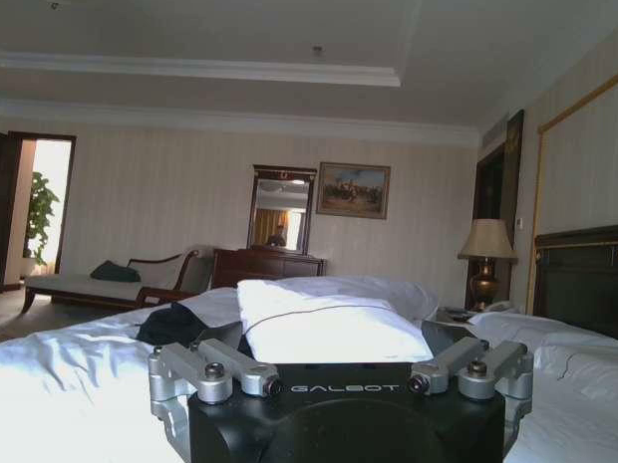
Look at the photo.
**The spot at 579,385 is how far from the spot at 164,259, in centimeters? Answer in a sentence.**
The actual distance between the spot at 164,259 and the spot at 579,385 is close to 410.4 cm.

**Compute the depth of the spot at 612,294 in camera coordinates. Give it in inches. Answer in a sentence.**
The spot at 612,294 sits 68.8 in from the camera.

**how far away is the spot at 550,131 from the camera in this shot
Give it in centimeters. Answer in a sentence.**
Relative to the camera, the spot at 550,131 sits at a depth of 258.8 cm.

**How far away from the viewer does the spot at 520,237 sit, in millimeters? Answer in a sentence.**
Measured from the camera, the spot at 520,237 is 2864 mm away.

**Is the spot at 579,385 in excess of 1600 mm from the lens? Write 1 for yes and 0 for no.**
0

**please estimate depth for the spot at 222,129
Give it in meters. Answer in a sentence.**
From the viewpoint of this photo, the spot at 222,129 is 4.478 m away.

